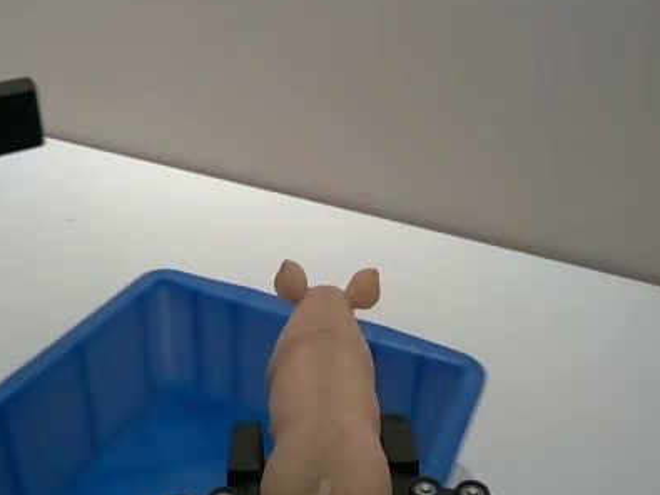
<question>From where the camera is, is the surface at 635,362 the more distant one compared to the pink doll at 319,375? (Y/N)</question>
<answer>Y</answer>
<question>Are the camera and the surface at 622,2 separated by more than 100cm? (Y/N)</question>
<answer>N</answer>
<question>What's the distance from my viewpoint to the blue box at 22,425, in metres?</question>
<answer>0.266m</answer>
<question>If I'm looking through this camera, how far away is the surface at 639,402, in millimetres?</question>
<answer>391mm</answer>
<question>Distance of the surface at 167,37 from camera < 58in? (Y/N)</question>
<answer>Y</answer>
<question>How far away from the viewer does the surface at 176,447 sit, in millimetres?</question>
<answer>329mm</answer>
